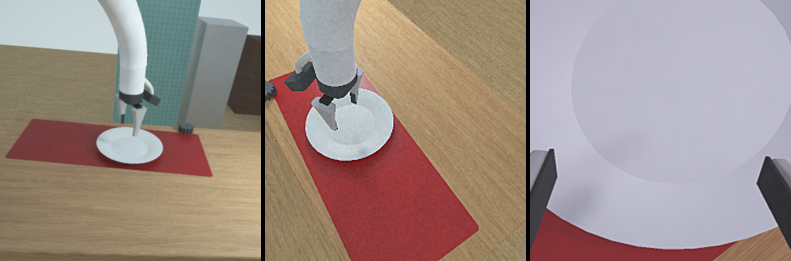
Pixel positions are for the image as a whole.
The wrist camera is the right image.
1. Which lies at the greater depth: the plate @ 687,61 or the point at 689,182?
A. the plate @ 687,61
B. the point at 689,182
B. the point at 689,182
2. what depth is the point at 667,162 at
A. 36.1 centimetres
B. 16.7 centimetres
B. 16.7 centimetres
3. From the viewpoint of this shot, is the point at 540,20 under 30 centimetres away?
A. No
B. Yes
B. Yes
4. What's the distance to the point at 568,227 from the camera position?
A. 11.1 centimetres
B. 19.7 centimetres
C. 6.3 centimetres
B. 19.7 centimetres
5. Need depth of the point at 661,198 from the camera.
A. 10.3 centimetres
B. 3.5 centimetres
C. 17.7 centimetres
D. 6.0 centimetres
C. 17.7 centimetres
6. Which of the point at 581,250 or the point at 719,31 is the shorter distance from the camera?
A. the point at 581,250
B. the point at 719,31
B. the point at 719,31
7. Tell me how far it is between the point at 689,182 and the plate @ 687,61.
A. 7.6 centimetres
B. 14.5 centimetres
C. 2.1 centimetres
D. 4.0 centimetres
A. 7.6 centimetres
